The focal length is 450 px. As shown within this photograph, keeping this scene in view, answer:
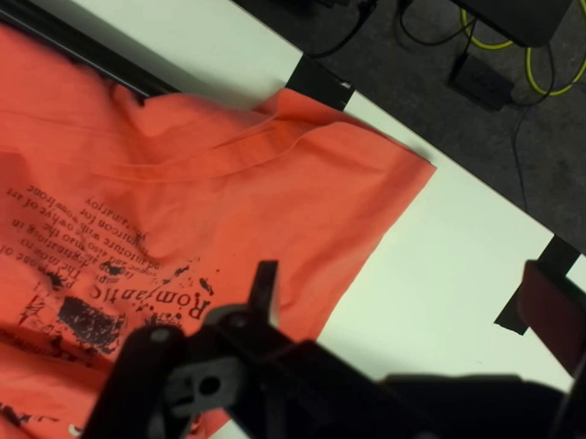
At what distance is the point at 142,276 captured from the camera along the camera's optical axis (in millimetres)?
326

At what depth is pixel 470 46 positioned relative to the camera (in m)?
1.099

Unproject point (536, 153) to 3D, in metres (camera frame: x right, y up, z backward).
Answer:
(0.694, 0.187, -1.252)

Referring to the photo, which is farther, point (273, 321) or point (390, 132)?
point (390, 132)

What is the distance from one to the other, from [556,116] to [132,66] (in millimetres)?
1275

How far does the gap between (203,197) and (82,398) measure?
19.3 cm

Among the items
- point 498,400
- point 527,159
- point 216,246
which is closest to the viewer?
point 498,400

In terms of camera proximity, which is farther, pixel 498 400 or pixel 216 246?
pixel 216 246

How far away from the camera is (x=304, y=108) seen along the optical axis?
335 mm

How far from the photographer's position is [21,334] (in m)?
0.353

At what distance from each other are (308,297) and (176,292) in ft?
0.363

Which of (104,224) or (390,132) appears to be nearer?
(104,224)

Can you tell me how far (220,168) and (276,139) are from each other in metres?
0.045

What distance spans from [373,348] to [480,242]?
5.82 inches

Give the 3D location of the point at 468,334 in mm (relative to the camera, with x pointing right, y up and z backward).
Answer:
(186, -122, -467)

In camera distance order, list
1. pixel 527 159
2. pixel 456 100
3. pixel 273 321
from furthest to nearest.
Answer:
1. pixel 527 159
2. pixel 456 100
3. pixel 273 321

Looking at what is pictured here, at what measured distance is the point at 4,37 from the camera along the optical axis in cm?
27.1

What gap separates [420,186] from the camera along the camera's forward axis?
36.8 cm

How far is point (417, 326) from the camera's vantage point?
446 millimetres

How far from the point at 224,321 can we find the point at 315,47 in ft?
3.302

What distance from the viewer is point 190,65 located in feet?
1.023

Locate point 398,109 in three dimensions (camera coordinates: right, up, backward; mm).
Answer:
(265, 277, -1118)

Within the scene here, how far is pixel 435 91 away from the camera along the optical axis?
1.121 meters
